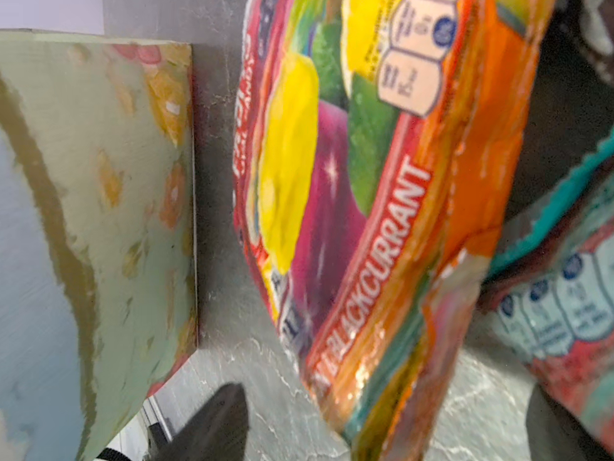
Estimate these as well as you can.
- Quick sanity check: the orange snack seen at (383, 116) more than 4 inches out from the camera?
- no
- What distance separates the spot at (447, 362) from the camera?
- I'd estimate 3.2 inches.
- Would the spot at (349, 85) be farther from the viewpoint than the spot at (512, 27)?
- yes
- Could you work out the distance between the spot at (188, 233) and the orange snack seen at (383, 116)?
- Close to 9.3 inches.
